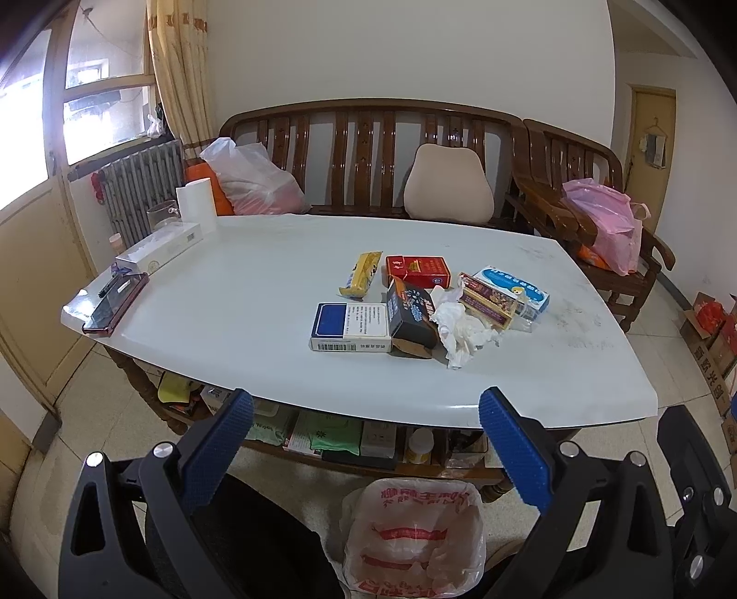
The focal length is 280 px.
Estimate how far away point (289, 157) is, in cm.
133.5
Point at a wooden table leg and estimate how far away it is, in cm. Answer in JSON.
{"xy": [137, 375], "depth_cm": 51.7}
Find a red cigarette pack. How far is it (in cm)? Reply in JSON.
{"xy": [423, 271], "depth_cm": 38.1}
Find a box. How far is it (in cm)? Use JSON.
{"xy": [165, 244], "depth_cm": 45.6}
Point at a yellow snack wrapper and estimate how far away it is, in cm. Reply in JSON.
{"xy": [359, 279], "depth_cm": 36.0}
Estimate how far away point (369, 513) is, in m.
0.418
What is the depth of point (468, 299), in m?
0.305
